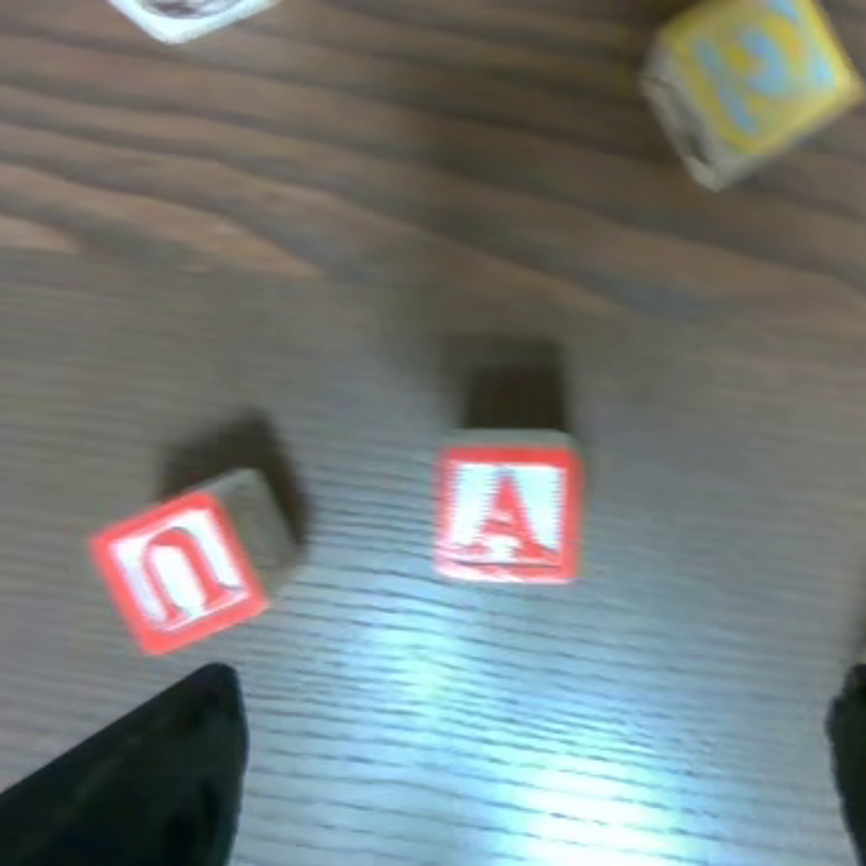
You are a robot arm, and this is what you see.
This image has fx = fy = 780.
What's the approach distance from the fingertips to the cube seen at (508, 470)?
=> 3.1 in
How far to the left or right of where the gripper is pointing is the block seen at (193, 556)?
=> left: 2.9 in
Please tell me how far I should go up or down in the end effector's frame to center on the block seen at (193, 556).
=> down: 1.1 in
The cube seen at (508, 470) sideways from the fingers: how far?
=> left: 0.2 in
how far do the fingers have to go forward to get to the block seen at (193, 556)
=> 2.8 in
